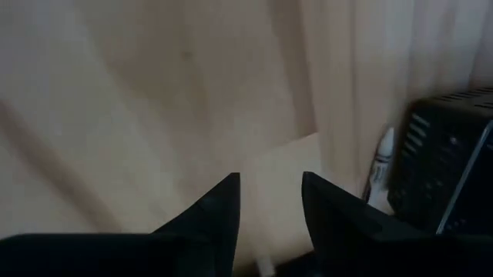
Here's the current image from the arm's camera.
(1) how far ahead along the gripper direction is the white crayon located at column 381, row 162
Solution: 6.8 cm.
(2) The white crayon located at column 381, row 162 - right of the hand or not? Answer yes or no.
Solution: Yes.
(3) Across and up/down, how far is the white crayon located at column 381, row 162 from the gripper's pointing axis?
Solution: Right: 8.6 cm; down: 2.3 cm.
